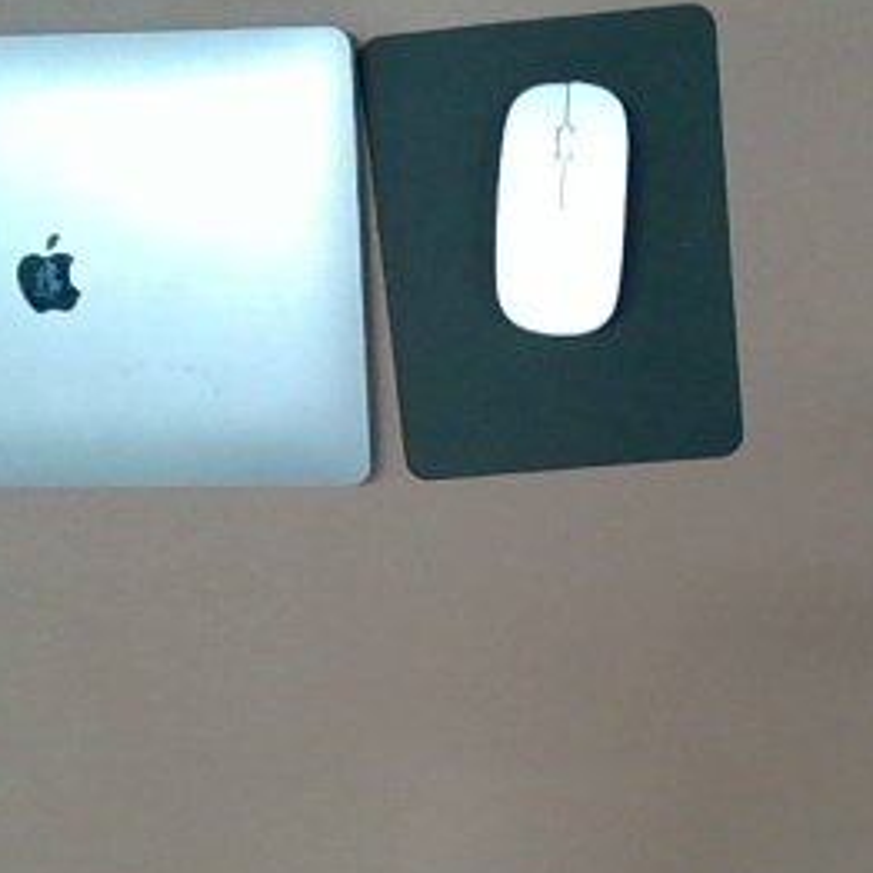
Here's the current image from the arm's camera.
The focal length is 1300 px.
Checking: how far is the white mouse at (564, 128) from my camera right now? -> About 587mm.
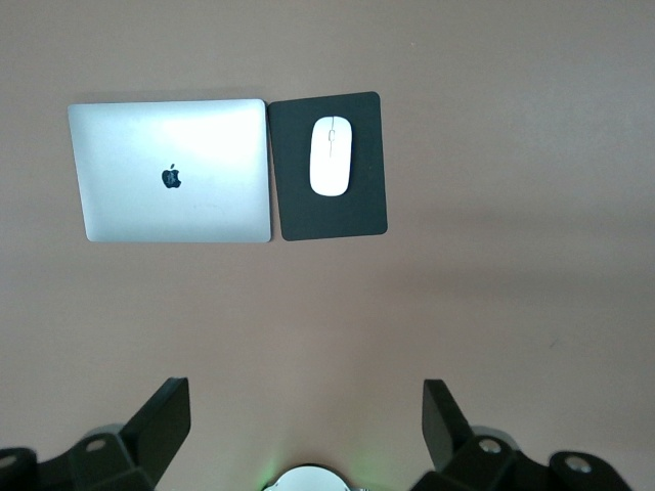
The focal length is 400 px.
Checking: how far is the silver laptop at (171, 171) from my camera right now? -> About 603mm.
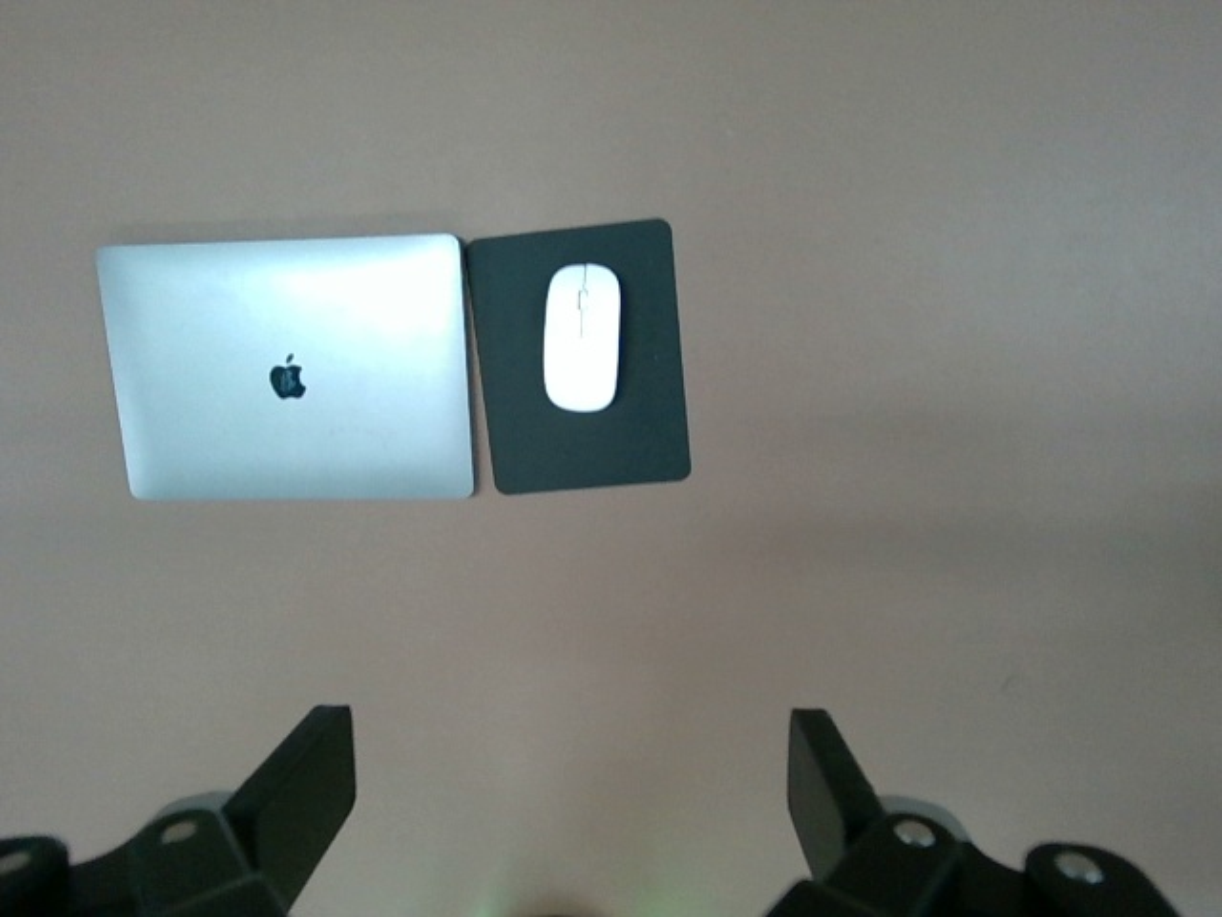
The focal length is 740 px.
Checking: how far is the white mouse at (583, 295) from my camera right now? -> About 578mm.
